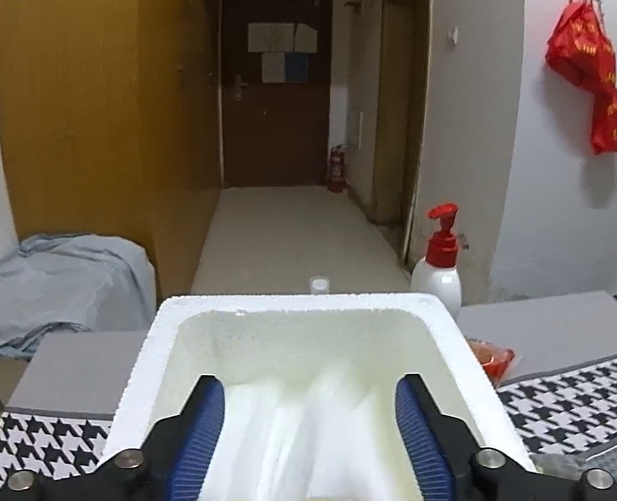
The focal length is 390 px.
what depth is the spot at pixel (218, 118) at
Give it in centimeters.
344.1 centimeters.

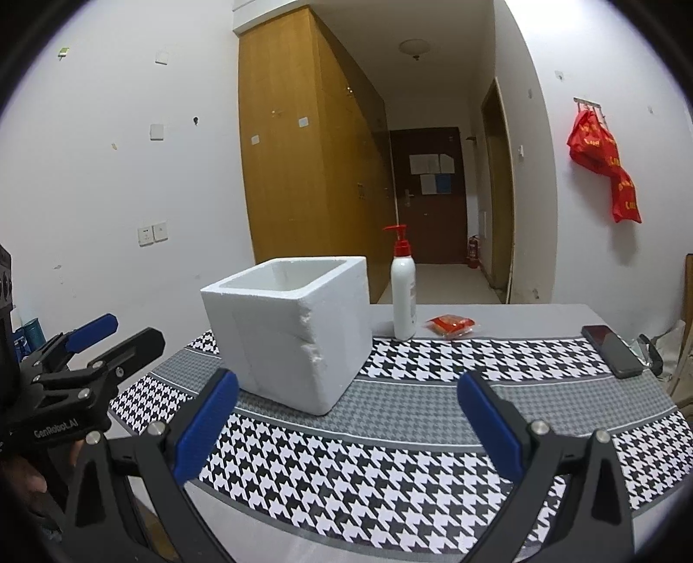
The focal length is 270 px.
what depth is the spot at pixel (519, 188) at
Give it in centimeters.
151.5 centimeters.

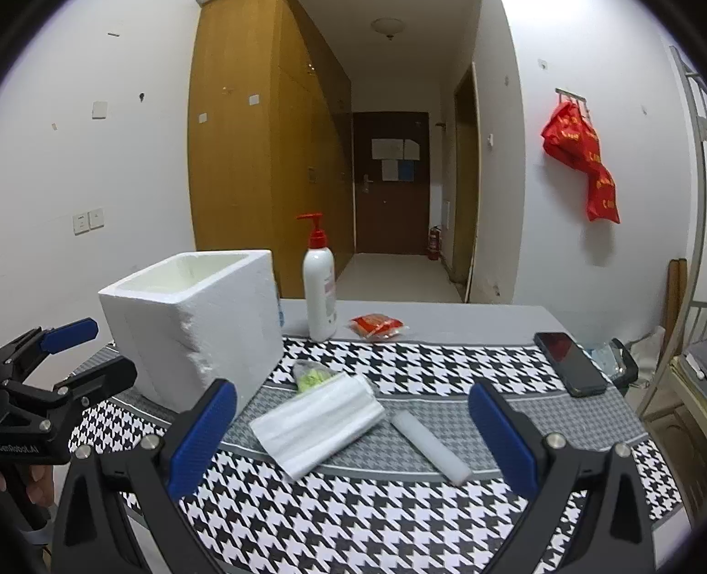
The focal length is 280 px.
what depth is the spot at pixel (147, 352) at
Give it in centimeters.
24.0 centimeters.

